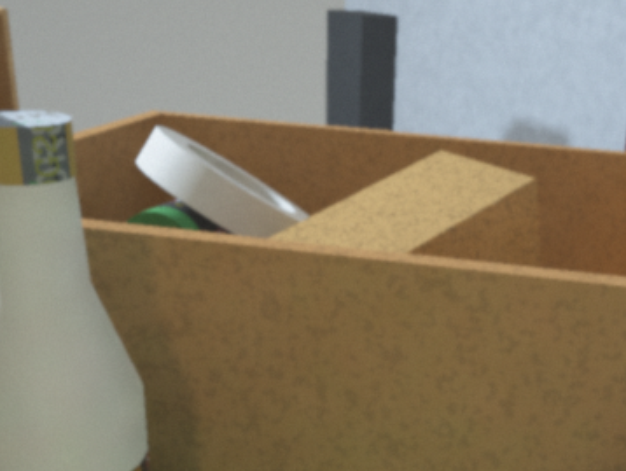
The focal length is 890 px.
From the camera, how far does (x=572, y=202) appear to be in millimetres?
614

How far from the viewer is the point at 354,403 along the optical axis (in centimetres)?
38.1

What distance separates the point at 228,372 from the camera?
1.299ft

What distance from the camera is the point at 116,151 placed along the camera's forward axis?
0.64m
